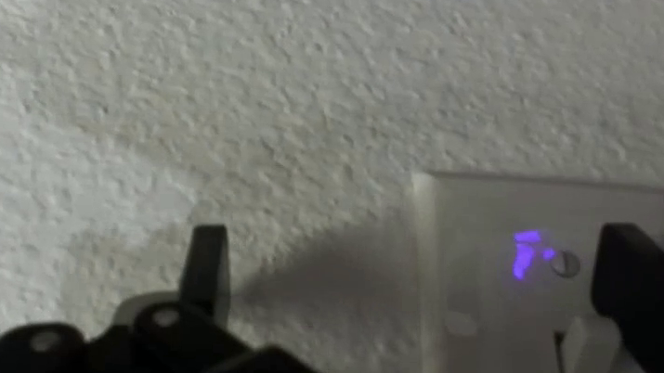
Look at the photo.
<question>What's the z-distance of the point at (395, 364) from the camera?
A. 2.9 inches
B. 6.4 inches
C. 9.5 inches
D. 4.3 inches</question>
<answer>B.</answer>
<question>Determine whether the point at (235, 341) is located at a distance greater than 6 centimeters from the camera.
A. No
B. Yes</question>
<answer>B.</answer>
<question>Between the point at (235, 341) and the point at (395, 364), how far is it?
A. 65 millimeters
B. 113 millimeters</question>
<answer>A.</answer>
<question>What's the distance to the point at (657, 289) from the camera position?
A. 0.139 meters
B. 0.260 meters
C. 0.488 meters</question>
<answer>A.</answer>
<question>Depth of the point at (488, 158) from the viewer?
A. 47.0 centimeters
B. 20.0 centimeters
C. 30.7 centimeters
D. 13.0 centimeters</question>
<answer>B.</answer>
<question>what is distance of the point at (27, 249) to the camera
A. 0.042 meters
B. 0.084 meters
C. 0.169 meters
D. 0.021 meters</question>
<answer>C.</answer>
